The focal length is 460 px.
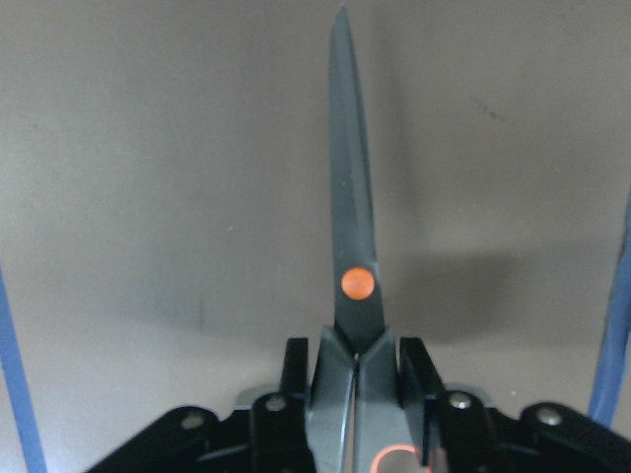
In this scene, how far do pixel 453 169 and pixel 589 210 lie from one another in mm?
48

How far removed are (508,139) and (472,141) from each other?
0.01 metres

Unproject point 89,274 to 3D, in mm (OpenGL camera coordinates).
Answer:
(-91, -15, -179)

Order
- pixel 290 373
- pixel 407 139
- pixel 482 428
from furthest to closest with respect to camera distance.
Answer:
pixel 407 139 > pixel 290 373 > pixel 482 428

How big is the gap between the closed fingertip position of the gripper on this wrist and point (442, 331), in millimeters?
42

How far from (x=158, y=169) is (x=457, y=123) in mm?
106

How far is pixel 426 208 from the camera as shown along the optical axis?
0.521 feet

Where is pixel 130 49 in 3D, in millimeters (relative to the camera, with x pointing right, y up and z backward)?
(-65, 64, -156)

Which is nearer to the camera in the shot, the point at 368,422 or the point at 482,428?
the point at 482,428

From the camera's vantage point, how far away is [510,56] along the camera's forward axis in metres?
0.14

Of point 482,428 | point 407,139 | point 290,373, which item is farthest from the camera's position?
point 407,139

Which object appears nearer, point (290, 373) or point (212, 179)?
point (290, 373)

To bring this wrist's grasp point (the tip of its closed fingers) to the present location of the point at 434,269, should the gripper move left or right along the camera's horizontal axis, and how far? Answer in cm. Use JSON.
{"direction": "right", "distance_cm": 2.9}

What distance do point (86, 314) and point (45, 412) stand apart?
5.4 cm

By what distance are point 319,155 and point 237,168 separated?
0.03m

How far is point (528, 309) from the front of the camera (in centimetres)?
16.5

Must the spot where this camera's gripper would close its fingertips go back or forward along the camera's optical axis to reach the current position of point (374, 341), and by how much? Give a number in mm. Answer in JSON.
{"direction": "back", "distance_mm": 19}

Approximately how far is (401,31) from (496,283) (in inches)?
3.63

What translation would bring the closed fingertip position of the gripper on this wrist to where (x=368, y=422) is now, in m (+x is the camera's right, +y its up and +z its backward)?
(0.003, 0.001, 0.019)

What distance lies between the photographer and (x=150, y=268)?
0.576 feet

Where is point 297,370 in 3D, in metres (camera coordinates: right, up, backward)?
(-0.007, -0.040, -0.136)

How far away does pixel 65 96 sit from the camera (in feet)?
0.54

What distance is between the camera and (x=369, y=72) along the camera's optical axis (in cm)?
15.0

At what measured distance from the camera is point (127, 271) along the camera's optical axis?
0.18 metres

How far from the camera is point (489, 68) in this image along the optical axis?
14.6 centimetres

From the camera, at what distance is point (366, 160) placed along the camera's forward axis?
0.454 feet

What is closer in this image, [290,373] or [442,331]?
[290,373]
